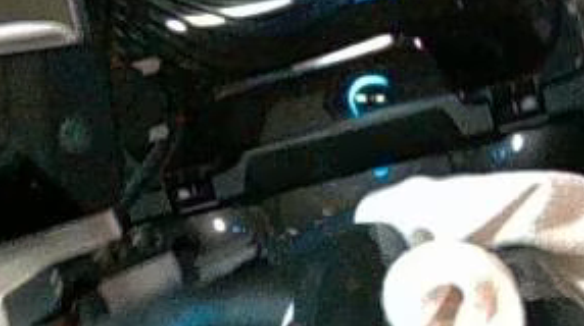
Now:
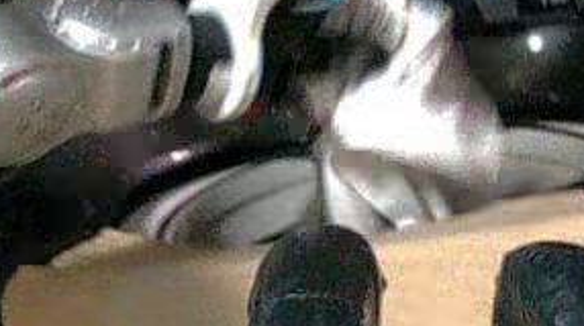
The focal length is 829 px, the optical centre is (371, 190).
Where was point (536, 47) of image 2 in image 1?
[519, 150]
